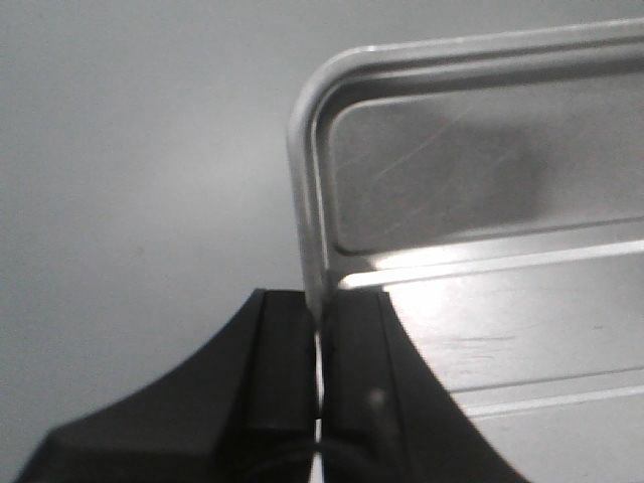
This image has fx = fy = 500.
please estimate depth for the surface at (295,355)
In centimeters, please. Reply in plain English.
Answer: It's 9.4 centimeters away.
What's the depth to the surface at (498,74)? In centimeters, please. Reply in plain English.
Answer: I'd estimate 12.6 centimeters.
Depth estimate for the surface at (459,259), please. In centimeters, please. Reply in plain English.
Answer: About 14.4 centimeters from the camera.
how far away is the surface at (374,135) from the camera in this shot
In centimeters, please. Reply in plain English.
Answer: Looks like 12.9 centimeters.
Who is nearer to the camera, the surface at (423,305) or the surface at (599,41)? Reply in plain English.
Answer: The surface at (599,41).
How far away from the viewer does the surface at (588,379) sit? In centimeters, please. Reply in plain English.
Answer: 16.3 centimeters or so.
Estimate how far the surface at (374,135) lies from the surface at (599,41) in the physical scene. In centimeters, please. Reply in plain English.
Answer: 5.6 centimeters or so.
